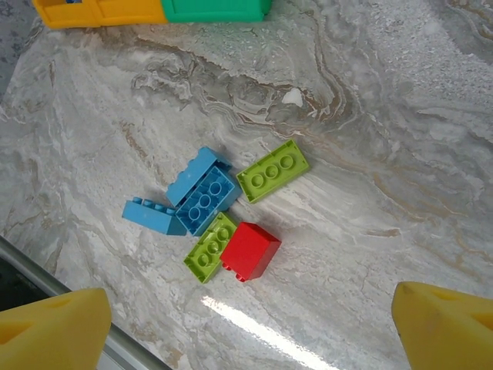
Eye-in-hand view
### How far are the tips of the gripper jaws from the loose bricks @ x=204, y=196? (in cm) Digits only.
20.2

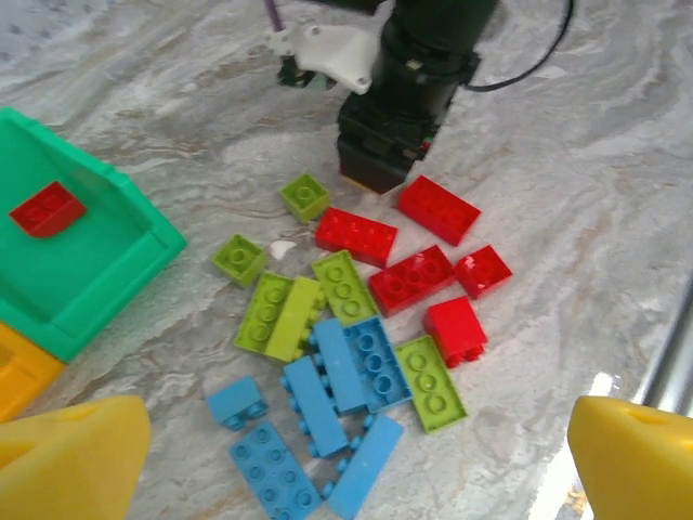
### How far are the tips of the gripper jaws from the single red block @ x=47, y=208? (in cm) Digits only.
38.4

